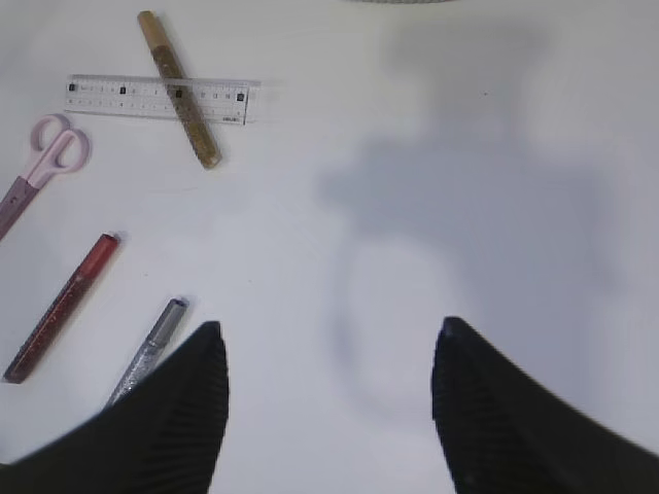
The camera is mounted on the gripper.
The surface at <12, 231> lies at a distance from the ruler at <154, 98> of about 15 centimeters.
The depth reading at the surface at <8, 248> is 40 centimeters.
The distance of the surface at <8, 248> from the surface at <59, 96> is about 12 centimeters.
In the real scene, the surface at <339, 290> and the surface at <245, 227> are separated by 8 centimeters, point to point.
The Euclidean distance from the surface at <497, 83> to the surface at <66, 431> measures 38 centimeters.
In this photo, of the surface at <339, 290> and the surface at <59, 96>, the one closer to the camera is the surface at <339, 290>.
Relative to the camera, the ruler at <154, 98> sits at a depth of 37 centimeters.
